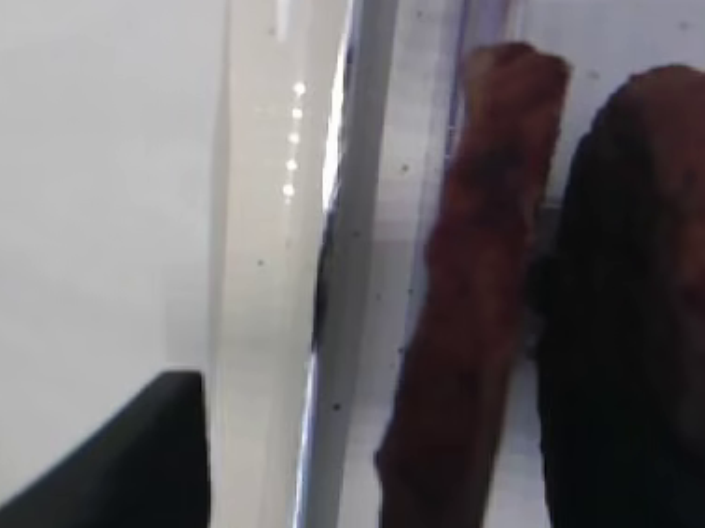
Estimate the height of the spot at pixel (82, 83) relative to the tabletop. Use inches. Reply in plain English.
Its height is 0.0 inches.
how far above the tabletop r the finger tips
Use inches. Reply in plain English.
The drop is 3.1 inches.
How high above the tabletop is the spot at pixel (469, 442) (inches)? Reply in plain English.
Its height is 3.7 inches.
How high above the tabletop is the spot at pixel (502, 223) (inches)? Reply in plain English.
Its height is 3.4 inches.
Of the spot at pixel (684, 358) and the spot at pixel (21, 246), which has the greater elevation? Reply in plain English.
The spot at pixel (684, 358) is higher.
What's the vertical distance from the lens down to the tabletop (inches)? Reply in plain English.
The camera is at 7.6 inches.
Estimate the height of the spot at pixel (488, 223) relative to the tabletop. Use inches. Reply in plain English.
It's 3.4 inches up.
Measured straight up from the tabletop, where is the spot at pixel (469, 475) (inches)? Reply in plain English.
It's 3.7 inches up.
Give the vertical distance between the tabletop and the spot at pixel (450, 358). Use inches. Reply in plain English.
It's 3.6 inches up.
